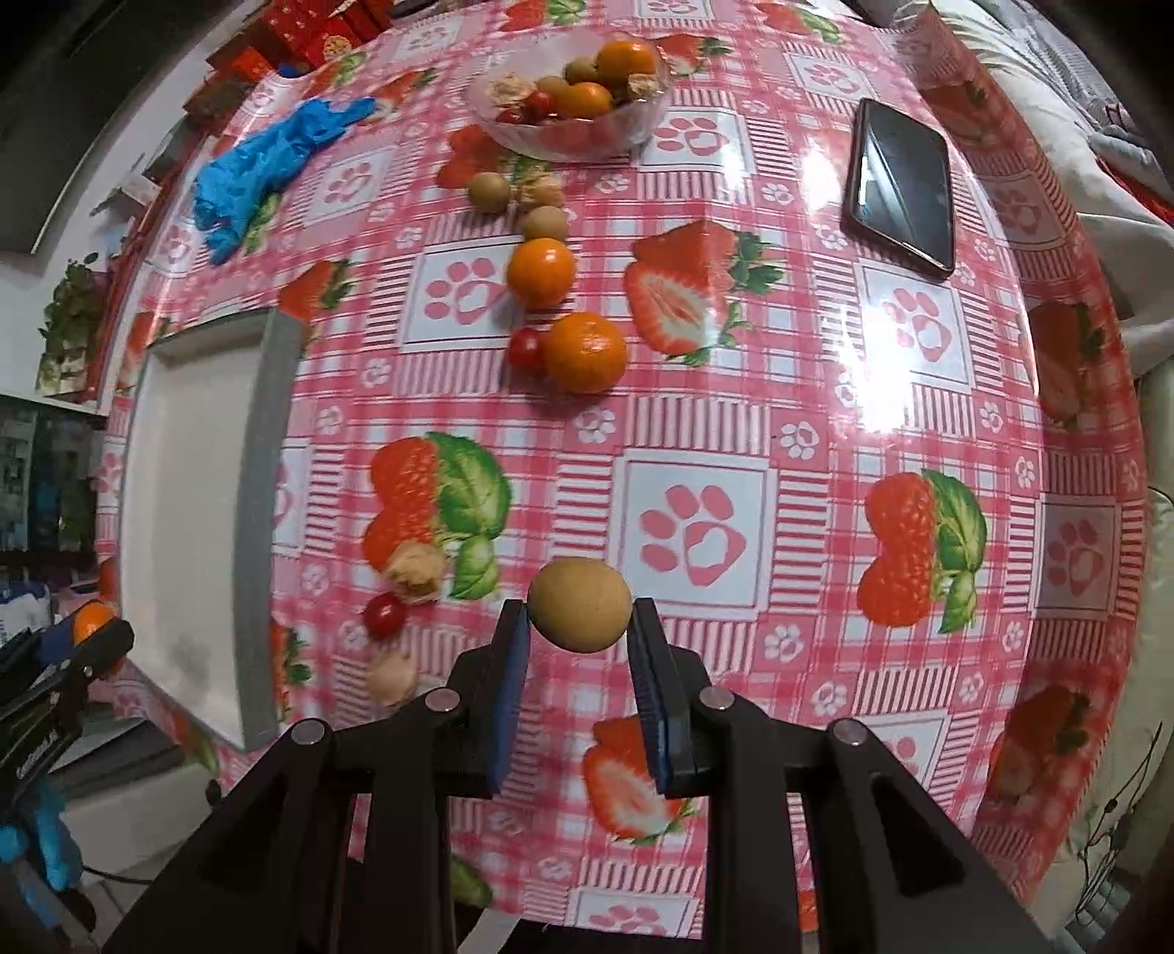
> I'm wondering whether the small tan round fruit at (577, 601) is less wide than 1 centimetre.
No.
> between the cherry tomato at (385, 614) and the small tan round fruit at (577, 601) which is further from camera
The cherry tomato.
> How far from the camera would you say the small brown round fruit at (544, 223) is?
~20.1 centimetres.
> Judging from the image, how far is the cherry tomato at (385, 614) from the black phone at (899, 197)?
~38.7 centimetres.
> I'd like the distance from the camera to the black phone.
~17.7 centimetres.
